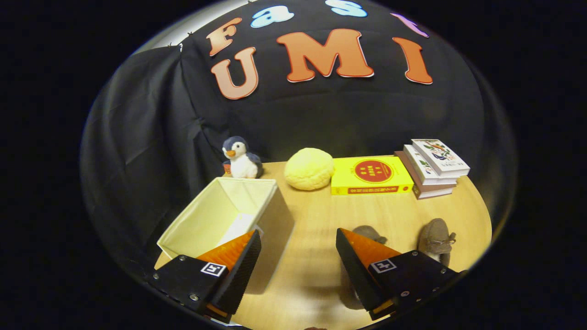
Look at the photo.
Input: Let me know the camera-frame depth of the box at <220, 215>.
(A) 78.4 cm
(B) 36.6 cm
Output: B
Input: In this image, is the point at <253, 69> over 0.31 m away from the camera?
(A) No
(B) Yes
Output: B
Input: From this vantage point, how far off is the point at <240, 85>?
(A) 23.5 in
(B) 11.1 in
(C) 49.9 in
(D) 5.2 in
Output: A
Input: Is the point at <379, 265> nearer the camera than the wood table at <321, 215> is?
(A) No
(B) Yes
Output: B
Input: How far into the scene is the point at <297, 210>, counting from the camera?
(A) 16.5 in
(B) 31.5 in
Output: A
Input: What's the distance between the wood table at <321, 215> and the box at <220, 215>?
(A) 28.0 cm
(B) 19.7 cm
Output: A
